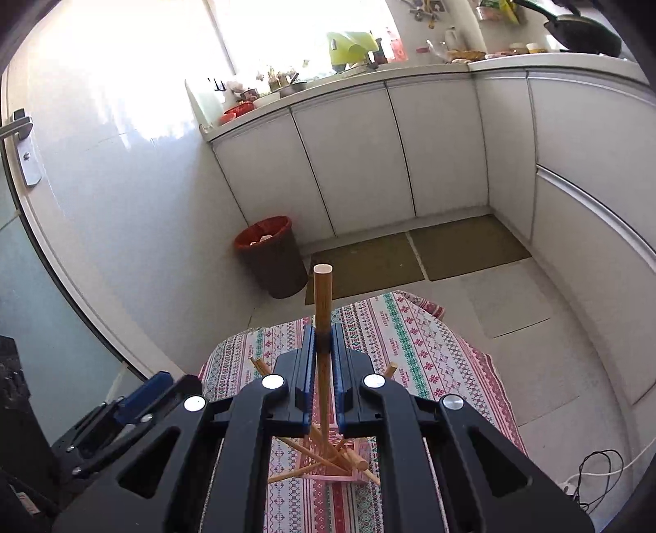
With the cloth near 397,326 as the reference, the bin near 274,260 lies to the left in the picture.
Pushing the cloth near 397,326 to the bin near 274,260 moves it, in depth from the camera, farther
